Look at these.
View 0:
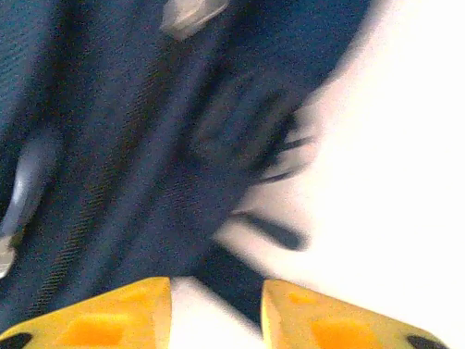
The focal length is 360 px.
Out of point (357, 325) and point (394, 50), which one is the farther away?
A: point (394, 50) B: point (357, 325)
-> A
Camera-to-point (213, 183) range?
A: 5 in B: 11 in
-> A
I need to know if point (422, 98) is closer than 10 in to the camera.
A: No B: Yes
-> B
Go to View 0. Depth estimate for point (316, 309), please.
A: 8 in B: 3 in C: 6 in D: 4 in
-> B
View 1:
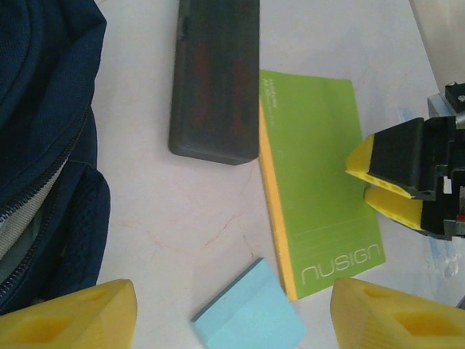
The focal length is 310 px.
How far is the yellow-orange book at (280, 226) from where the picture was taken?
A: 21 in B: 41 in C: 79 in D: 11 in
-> D
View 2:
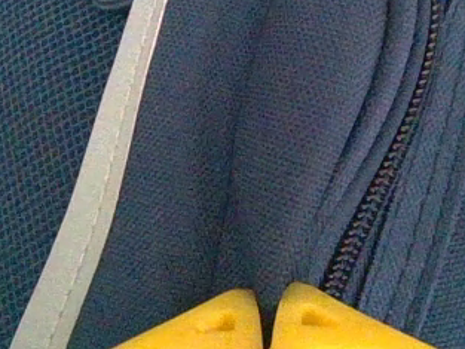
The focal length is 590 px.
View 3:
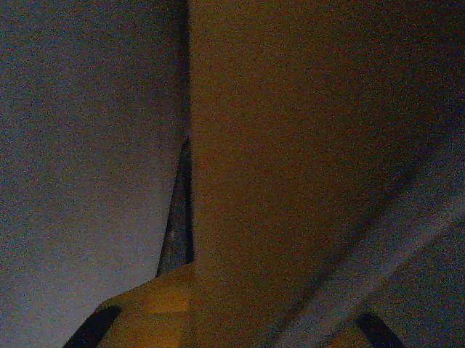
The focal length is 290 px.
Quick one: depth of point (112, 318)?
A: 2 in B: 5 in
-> A
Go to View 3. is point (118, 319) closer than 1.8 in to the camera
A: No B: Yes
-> A
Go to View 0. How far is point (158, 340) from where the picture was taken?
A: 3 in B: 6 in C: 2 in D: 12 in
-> A
